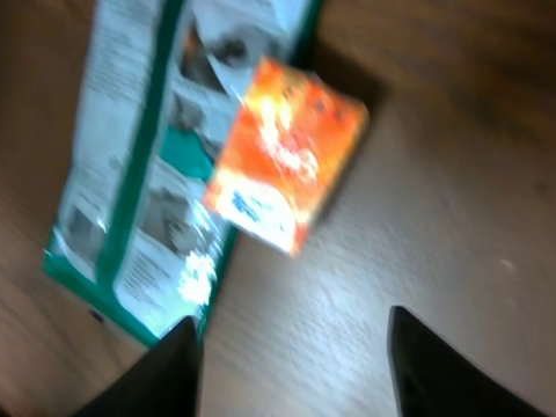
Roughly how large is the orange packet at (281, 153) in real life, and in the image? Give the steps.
Actual size ≈ 7.4 cm
Edges: (242, 228), (320, 81)
Apparent size = √((320 - 242)² + (228 - 81)²) = 166 px
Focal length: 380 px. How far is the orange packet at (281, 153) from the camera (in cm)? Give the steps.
Distance from the camera = focal length × actual size / apparent size = 380 × 7.4 / 166 = 16.9 cm
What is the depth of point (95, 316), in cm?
28.2
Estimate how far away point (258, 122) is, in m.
0.166
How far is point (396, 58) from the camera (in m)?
0.167
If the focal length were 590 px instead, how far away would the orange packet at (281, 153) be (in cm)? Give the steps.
Distance from the camera = focal length × actual size / apparent size = 590 × 7.4 / 166 = 26.3 cm
